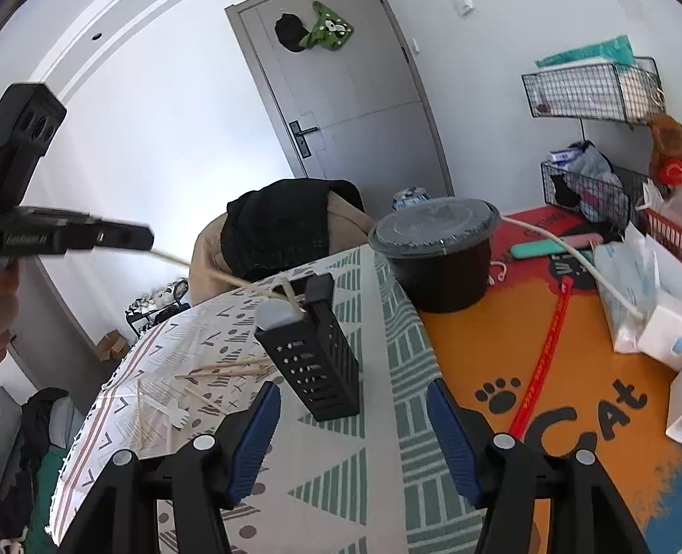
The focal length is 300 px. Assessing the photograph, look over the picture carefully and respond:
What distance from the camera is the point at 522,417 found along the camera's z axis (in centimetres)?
20.1

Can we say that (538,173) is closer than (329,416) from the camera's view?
No

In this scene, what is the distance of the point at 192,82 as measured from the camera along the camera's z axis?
4.550 ft

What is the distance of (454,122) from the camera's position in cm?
124.4

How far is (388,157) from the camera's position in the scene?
165.5 cm

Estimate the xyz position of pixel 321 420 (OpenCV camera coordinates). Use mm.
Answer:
(-21, 143, 273)

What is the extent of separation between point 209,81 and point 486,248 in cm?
186.1

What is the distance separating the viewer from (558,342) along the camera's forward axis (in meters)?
0.249

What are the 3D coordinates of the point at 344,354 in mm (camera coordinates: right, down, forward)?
(3, 74, 277)

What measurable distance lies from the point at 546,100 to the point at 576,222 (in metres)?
0.239

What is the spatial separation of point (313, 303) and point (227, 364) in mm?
258

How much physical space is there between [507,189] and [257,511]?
3.983ft

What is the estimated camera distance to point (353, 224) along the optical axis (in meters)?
0.664

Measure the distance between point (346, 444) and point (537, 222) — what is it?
0.510 metres

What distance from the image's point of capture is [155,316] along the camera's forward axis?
1905 millimetres

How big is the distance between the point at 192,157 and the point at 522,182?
1.787 m

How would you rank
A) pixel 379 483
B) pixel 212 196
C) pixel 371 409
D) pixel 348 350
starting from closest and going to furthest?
1. pixel 379 483
2. pixel 371 409
3. pixel 348 350
4. pixel 212 196

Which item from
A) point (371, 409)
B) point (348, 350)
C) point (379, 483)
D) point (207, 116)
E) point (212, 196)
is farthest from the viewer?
point (212, 196)

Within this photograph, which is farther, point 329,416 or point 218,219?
point 218,219

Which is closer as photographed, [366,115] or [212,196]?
[366,115]

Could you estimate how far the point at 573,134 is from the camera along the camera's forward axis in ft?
1.629

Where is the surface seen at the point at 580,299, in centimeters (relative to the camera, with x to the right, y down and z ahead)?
(29.4, 1.9, 28.0)

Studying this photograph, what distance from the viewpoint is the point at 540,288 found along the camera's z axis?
1.077 ft
